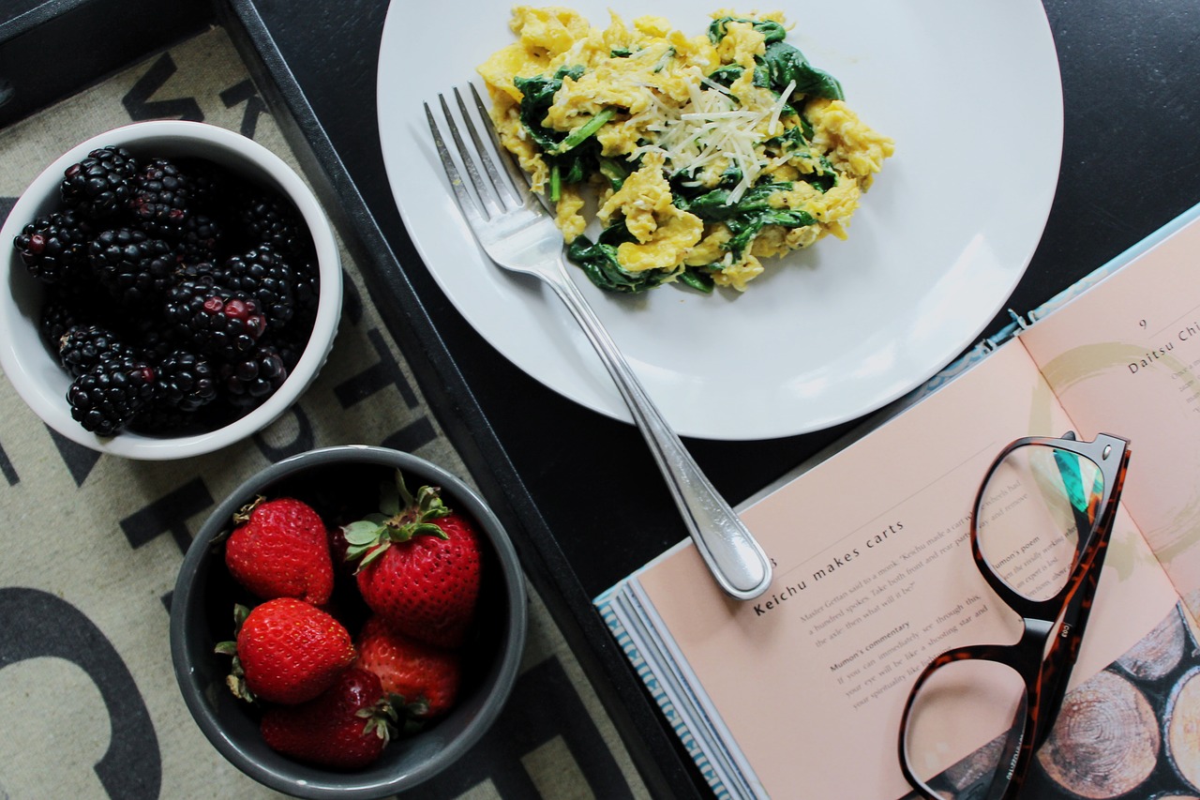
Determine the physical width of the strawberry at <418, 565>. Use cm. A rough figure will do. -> 4 cm
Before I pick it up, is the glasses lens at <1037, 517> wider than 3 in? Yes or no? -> no
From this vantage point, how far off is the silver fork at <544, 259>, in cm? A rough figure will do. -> 38 cm
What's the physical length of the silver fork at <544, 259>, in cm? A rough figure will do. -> 19 cm
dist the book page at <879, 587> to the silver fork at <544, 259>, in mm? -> 156 mm
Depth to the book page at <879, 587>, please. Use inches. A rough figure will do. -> 15 in
